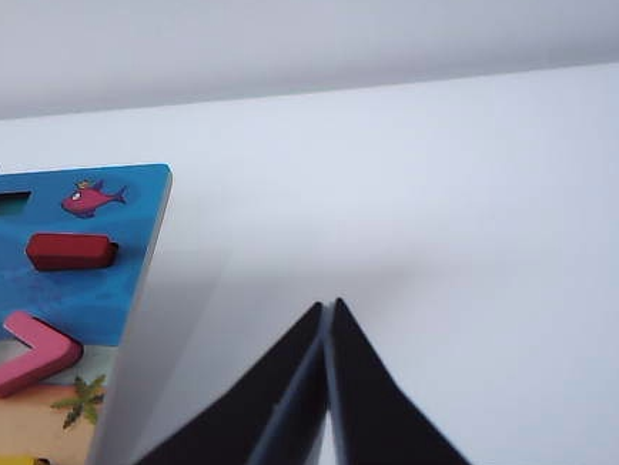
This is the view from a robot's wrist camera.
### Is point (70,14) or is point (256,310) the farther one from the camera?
Point (70,14) is further.

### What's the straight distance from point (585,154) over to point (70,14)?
Somewhere around 44.3 centimeters.

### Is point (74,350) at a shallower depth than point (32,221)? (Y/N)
Y

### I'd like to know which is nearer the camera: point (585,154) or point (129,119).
Point (585,154) is in front.

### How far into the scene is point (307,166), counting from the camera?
Approximately 44.9 centimeters.

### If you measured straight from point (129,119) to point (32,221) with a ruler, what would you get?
My estimate is 28.8 centimeters.

